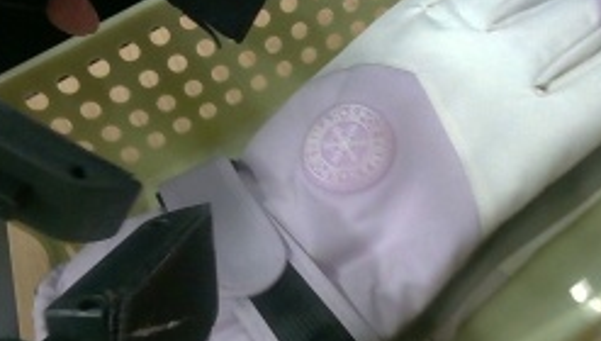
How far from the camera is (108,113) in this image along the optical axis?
0.260 meters

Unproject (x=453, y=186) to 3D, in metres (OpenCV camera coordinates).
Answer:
(0.044, 0.004, 0.147)

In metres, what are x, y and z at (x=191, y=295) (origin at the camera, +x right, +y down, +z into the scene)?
(-0.017, 0.019, 0.083)

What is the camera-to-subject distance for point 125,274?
0.230 feet

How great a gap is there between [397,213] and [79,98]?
166 millimetres

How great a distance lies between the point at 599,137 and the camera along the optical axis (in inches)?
5.93

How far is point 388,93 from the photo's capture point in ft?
0.552

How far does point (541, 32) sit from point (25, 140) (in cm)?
14.6

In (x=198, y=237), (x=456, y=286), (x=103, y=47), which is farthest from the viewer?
(x=103, y=47)

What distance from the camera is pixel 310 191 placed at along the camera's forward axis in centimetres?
16.2

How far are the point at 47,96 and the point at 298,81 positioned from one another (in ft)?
0.385

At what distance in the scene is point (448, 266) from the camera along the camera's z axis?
0.142 meters

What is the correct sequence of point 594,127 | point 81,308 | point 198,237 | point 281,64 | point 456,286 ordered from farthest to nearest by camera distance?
point 281,64
point 456,286
point 594,127
point 198,237
point 81,308

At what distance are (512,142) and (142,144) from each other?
188mm

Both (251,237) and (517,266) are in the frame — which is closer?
(251,237)

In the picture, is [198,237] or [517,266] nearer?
[198,237]

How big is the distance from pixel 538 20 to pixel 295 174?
0.093 metres

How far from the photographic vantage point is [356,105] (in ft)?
0.555

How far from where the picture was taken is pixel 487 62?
0.163 metres

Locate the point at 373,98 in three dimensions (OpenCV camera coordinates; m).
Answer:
(0.024, -0.023, 0.169)

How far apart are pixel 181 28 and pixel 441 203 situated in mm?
158

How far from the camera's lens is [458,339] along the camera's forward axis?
0.187m

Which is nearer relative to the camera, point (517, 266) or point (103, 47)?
point (517, 266)
